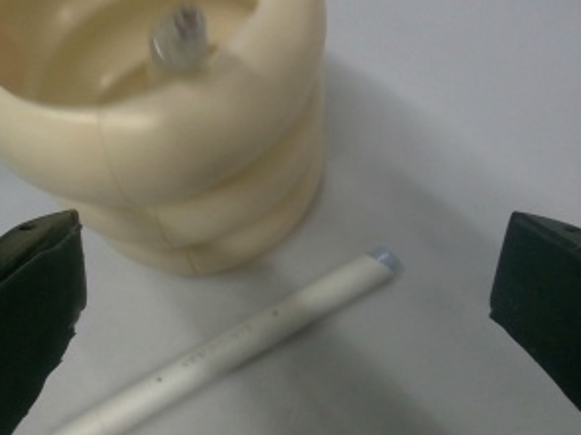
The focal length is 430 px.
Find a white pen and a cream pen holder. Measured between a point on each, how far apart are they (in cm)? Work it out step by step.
White pen: pixel (241, 349), depth: about 15.3 cm
Cream pen holder: pixel (152, 156), depth: about 9.6 cm
Gap across the image: about 6.5 cm
Depth gap = 15.3 - 9.6 = 5.7 cm
Total distance = sqrt(gap across the image^2 + depth gap^2) = sqrt(6.5^2 + 5.7^2) = 8.6 cm
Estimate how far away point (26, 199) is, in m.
0.207
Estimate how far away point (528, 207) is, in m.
0.167
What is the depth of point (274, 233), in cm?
15.9
